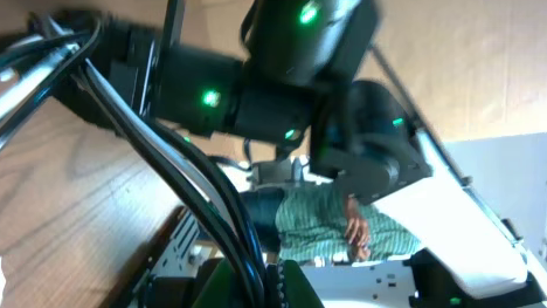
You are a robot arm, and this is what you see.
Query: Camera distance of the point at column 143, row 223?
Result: 56 centimetres.
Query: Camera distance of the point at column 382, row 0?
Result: 83 centimetres.
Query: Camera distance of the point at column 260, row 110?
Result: 25 centimetres.
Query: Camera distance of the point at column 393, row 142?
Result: 25 centimetres.
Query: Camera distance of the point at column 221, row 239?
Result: 9 centimetres.
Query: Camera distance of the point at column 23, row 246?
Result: 36 centimetres.
